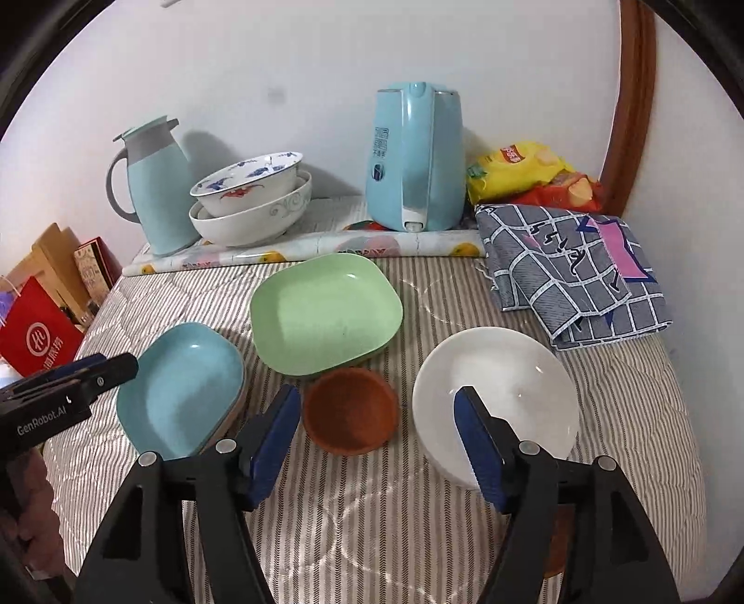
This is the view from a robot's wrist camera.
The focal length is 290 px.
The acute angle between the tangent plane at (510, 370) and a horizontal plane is 47°.
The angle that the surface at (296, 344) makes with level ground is 2°.
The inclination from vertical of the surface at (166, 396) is 87°.
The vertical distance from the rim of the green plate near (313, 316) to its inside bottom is 0.026 m.
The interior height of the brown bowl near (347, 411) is 0.019 m.
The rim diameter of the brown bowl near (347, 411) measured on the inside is 0.062 m.
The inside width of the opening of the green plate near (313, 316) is 0.143 m.
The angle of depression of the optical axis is 47°.
